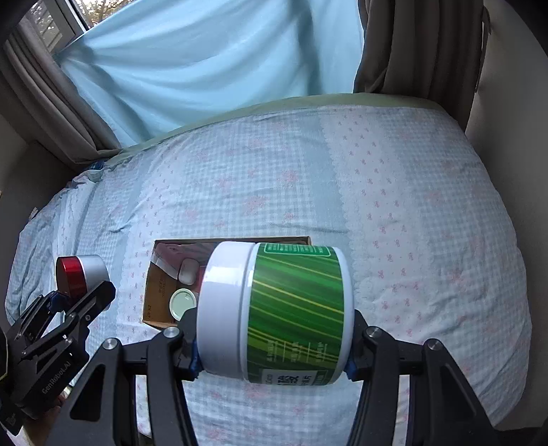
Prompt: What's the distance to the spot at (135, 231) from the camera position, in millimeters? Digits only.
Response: 555

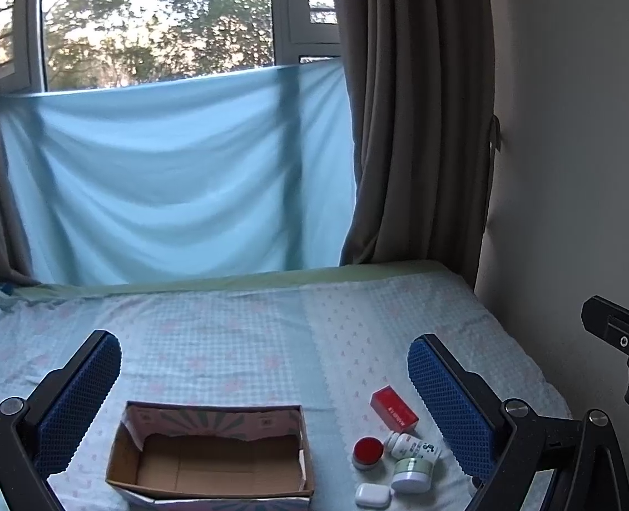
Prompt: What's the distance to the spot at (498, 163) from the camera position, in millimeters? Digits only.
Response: 974

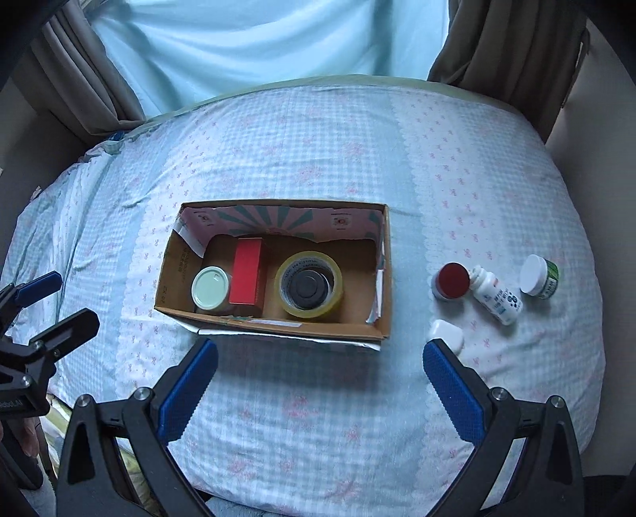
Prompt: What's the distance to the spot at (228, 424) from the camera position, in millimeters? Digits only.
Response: 310

